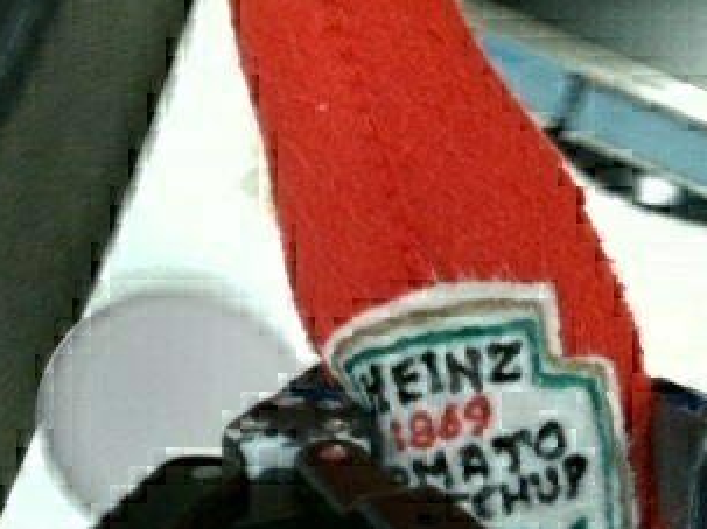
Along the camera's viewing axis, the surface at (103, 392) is 21.8 in out.
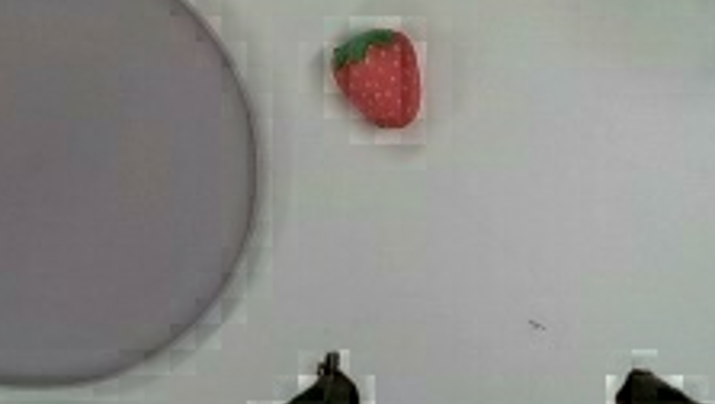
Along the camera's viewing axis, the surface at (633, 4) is 20.6 in out.
